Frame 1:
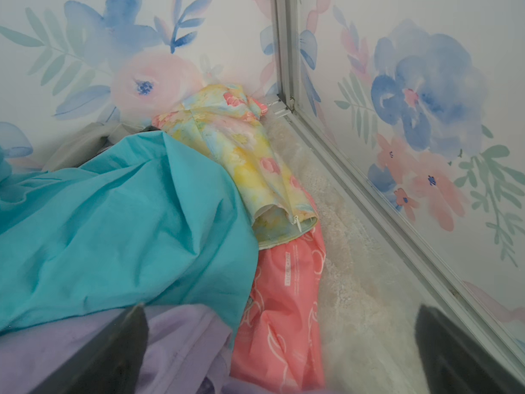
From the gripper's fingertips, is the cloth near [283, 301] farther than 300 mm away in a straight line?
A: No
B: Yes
A: No
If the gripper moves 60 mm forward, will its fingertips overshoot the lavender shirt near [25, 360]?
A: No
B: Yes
B: Yes
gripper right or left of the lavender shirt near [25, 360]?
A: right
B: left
A: right
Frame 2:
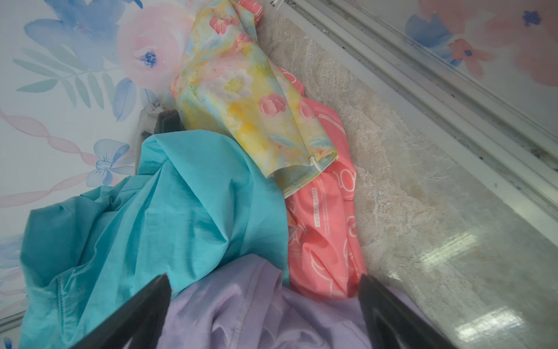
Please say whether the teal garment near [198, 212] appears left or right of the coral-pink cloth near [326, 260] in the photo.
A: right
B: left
B: left
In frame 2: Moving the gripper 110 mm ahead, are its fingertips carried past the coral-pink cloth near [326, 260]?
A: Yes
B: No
A: Yes
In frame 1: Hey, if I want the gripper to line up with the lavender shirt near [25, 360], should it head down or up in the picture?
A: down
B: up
A: down
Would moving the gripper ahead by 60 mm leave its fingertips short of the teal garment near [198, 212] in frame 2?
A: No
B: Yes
B: Yes
